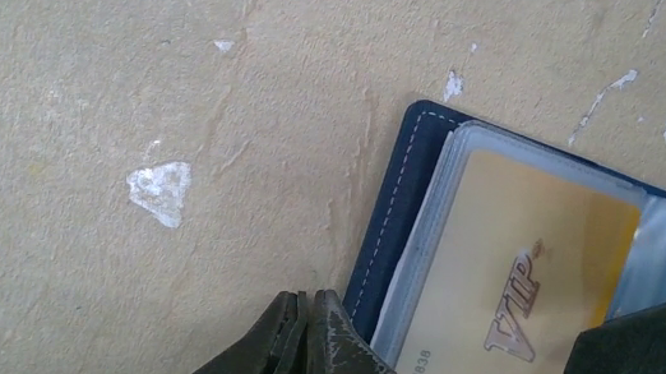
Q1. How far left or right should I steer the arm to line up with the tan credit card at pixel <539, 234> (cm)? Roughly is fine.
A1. Right 6 centimeters.

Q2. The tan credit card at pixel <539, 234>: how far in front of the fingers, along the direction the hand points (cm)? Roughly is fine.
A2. 2 centimeters.

